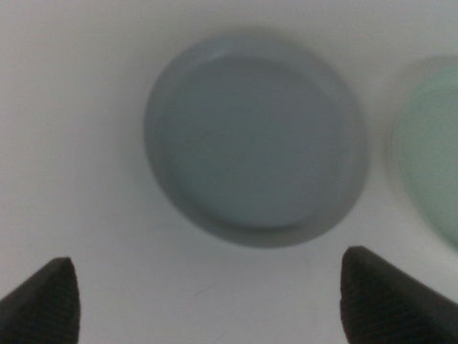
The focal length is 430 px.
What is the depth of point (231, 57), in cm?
36.2
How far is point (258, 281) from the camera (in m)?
0.324
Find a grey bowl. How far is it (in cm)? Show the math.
Location: (257, 139)
Edges: (144, 139), (366, 139)
Size in pixels = 366 - 144 = 222 px
Real size ~ 18.3 cm
Depth = focal length * real size / size in pixels = 430 * 18.3 / 222 = 35.4 cm
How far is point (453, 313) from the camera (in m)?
0.081
